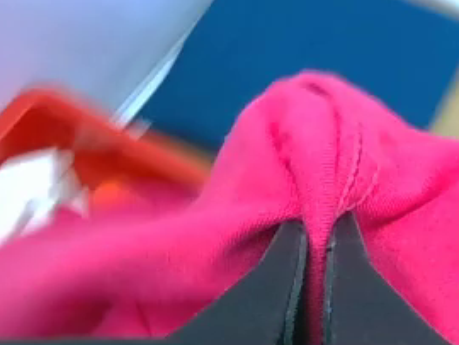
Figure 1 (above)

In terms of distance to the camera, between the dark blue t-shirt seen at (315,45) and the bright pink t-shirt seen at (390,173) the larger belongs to the dark blue t-shirt.
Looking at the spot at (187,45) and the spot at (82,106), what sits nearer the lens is the spot at (82,106).
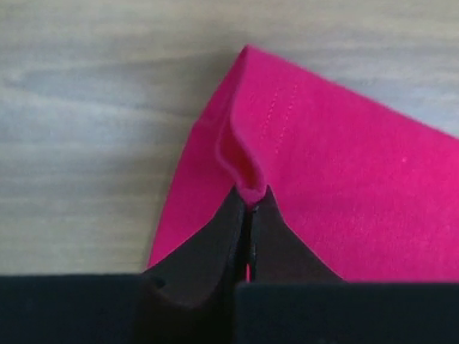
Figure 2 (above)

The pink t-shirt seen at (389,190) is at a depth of 20.2 cm.
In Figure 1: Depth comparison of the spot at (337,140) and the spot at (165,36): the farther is the spot at (165,36).
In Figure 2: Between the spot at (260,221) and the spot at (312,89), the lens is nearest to the spot at (260,221).
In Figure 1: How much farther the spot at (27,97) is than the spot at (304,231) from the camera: 34.3 cm.
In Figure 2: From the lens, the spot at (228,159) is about 18.4 cm away.
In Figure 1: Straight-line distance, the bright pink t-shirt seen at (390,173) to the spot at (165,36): 45.7 cm.
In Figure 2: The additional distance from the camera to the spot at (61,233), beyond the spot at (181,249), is 10.2 cm.
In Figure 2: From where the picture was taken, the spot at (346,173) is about 19.8 cm away.
